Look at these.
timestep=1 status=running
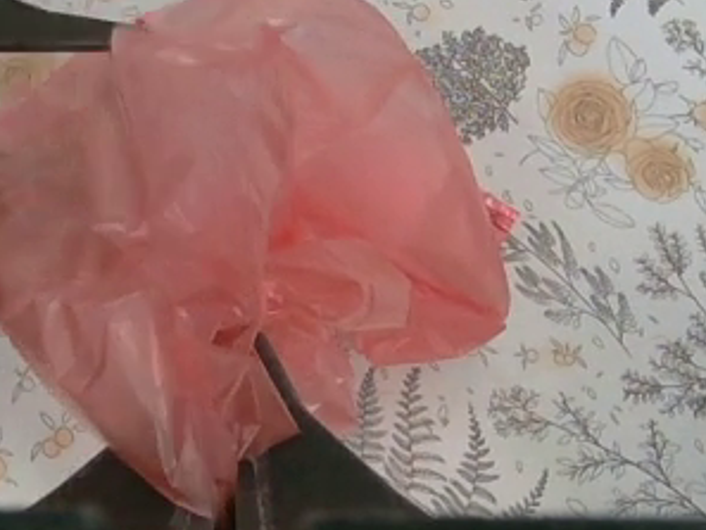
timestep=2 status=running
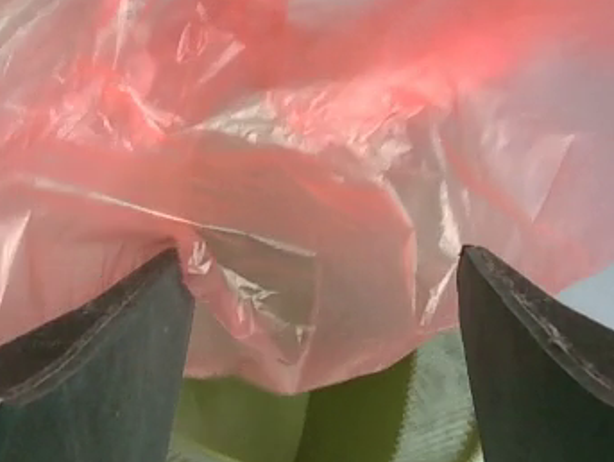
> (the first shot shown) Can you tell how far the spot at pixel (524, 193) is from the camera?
I'd say 45.9 centimetres.
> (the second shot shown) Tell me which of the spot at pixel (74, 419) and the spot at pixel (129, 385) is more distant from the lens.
The spot at pixel (129, 385) is deeper.
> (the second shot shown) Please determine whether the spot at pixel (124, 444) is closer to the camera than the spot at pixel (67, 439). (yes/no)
No
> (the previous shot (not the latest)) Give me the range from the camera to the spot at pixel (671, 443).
Close to 43.4 centimetres.
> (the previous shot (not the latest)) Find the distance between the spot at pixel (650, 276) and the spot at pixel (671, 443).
Best guess: 7.5 centimetres.
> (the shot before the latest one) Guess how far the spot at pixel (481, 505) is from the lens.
Roughly 42.9 centimetres from the viewpoint.
